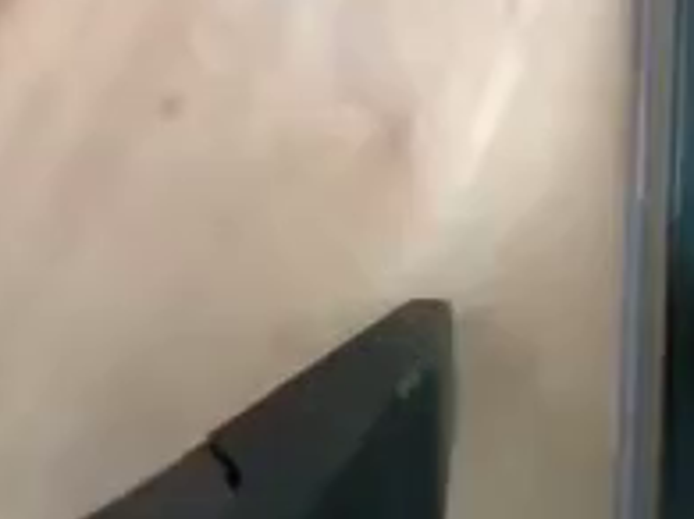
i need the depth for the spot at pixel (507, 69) 118 millimeters
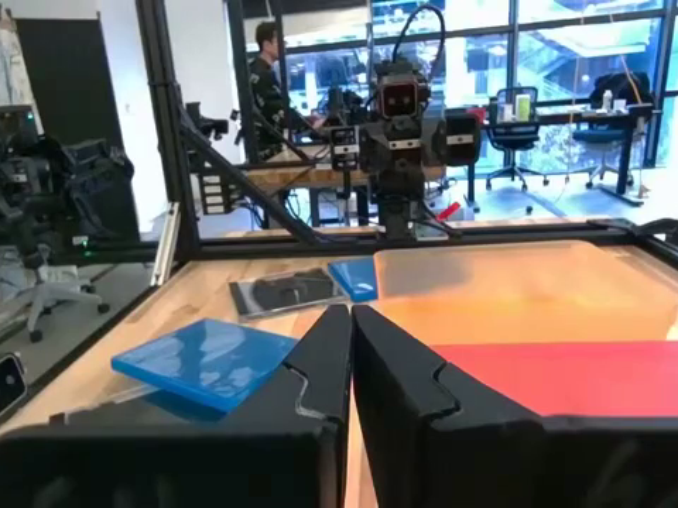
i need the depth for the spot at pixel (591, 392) 374 millimeters
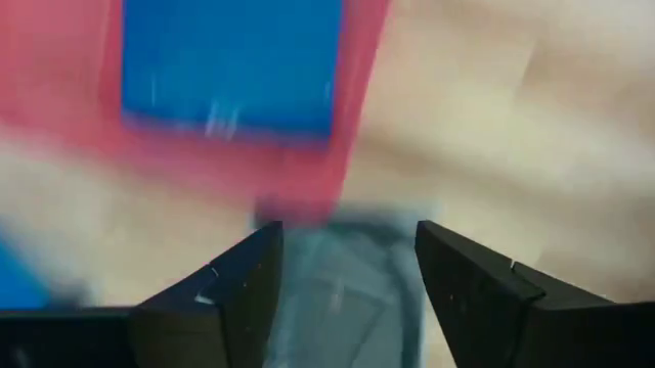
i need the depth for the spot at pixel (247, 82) 199 millimeters
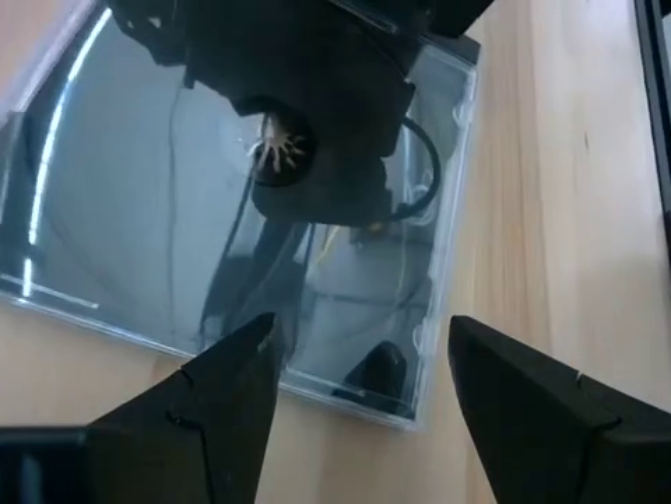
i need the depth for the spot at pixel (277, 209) 147 millimeters
